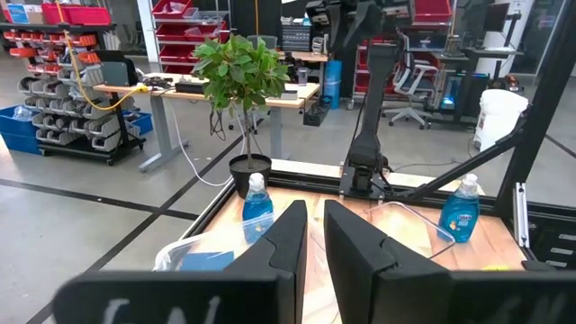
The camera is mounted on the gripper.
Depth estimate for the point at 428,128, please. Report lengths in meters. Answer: Measured from the camera, the point at 428,128 is 3.83 meters away.
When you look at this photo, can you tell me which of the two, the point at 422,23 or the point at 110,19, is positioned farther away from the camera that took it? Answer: For the point at 422,23 versus the point at 110,19, the deeper object is the point at 422,23.
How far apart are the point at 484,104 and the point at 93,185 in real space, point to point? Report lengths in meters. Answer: The segment joining the point at 484,104 and the point at 93,185 has a length of 3.87 meters.
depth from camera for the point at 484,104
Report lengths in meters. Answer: The point at 484,104 lies at roughly 3.03 meters from the camera.
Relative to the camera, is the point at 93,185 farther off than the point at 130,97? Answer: no
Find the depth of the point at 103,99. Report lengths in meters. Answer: Judging by eye, the point at 103,99 is 2.60 meters from the camera.
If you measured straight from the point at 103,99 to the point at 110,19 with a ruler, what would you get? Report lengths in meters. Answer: Measured in 3D, the distance from the point at 103,99 to the point at 110,19 is 0.70 meters.
